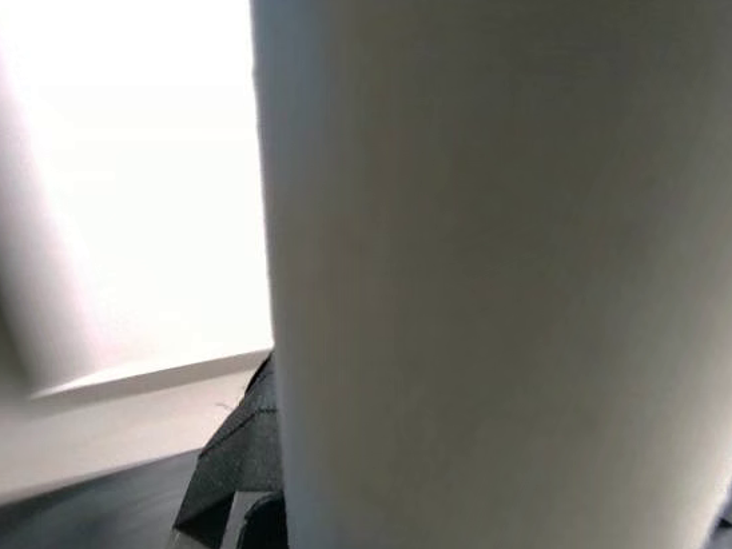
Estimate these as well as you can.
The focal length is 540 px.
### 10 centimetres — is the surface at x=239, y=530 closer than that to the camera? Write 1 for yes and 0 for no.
1

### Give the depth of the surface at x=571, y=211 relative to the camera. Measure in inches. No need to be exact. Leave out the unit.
2

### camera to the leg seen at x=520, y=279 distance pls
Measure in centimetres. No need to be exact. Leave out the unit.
6

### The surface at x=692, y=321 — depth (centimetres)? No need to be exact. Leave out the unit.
6

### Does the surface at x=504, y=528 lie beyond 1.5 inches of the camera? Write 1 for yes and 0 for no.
1

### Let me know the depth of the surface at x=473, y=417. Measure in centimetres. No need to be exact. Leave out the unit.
7

